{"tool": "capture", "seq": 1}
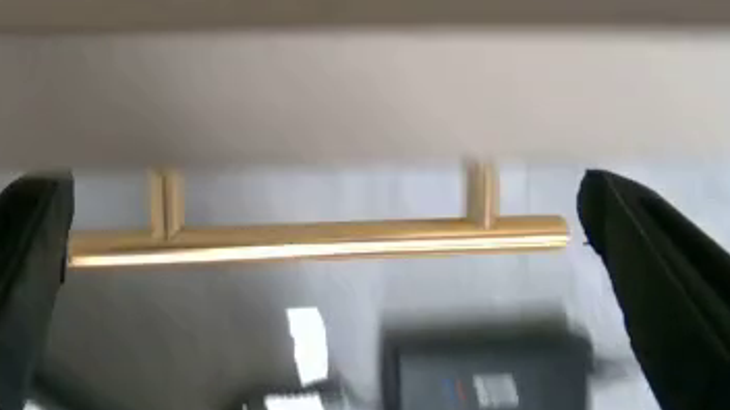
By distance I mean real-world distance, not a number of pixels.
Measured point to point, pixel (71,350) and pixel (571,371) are 46.4 centimetres apart.
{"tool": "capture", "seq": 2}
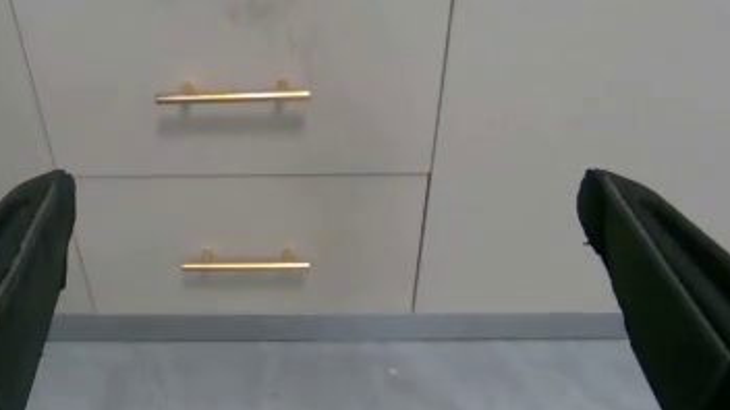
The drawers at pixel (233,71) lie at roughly 66.4 centimetres from the camera.
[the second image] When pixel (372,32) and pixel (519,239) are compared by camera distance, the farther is pixel (519,239).
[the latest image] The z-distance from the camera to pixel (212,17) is 62.5 centimetres.
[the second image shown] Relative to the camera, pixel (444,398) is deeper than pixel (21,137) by 19.5 centimetres.
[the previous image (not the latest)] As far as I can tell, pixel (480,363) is 65.8 centimetres from the camera.
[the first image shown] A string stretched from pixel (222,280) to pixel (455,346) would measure 22.8 centimetres.
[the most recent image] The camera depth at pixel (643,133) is 78.4 centimetres.
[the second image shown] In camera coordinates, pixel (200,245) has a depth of 81.4 centimetres.
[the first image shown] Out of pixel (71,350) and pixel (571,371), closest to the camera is pixel (71,350).
